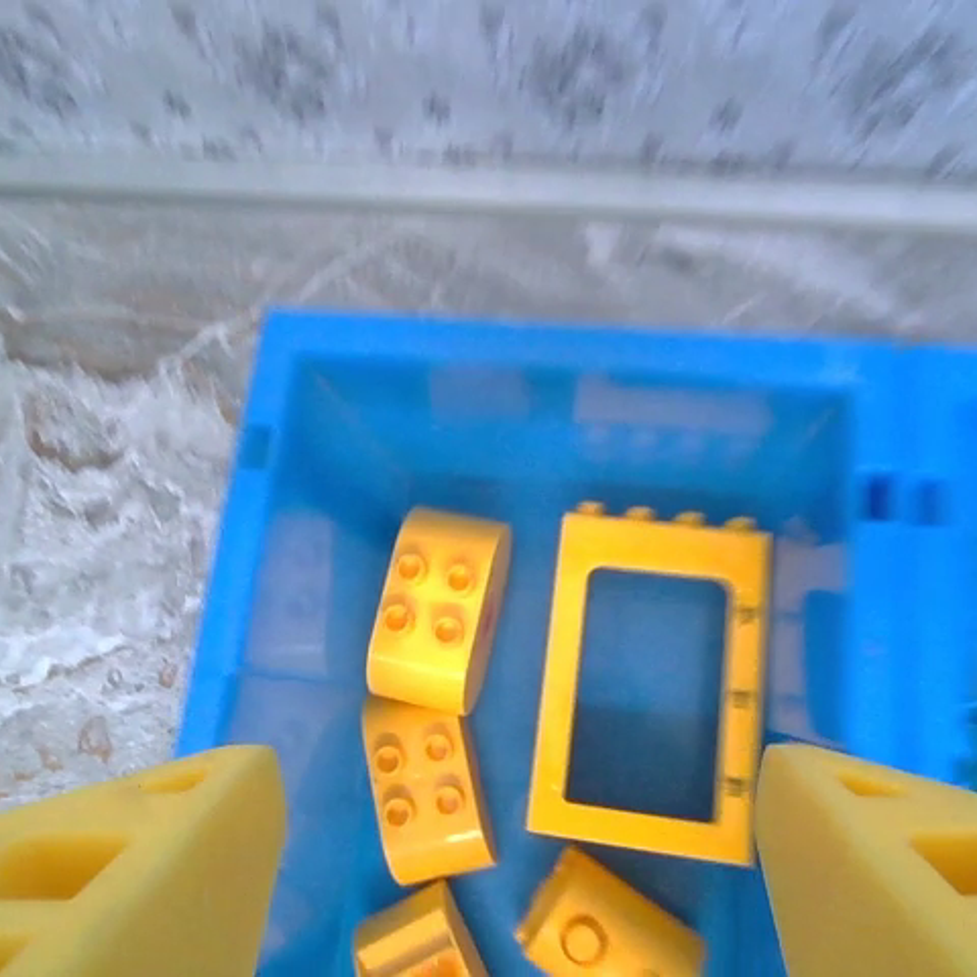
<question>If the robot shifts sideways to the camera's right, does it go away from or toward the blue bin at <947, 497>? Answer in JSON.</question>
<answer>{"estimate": "toward"}</answer>
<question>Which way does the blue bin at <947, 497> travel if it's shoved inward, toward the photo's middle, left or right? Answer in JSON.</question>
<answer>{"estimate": "left"}</answer>
